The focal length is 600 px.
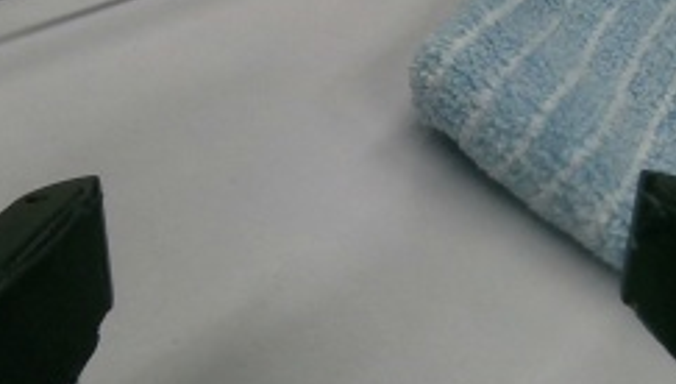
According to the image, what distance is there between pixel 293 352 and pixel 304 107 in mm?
75

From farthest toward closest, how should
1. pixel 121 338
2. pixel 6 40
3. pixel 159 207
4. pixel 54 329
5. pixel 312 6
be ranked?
pixel 312 6
pixel 6 40
pixel 159 207
pixel 121 338
pixel 54 329

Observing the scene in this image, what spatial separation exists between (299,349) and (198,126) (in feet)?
0.228

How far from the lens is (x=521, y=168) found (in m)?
0.159

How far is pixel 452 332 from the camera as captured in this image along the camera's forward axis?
145 mm

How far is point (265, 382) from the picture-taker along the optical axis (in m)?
0.131

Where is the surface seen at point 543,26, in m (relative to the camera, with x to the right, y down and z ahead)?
(0.060, -0.049, 0.178)

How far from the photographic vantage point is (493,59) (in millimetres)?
164

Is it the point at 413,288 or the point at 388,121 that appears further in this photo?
the point at 388,121

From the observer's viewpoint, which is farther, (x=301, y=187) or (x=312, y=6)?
(x=312, y=6)

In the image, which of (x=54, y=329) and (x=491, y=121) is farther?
(x=491, y=121)

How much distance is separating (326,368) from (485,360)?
0.037 m

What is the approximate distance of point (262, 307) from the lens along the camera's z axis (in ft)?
0.462

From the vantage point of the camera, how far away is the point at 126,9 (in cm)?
19.1

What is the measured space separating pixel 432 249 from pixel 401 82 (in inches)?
2.38

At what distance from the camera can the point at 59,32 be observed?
18.1 centimetres

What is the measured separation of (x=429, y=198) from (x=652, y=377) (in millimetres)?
67

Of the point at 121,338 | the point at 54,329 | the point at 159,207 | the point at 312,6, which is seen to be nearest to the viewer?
the point at 54,329

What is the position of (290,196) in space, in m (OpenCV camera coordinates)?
(-0.013, 0.001, 0.160)

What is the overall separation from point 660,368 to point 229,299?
103 mm

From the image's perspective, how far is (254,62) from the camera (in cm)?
18.6

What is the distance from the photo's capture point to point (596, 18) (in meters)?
0.188

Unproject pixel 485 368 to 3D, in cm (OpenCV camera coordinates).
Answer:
(3.3, 4.0, 14.1)
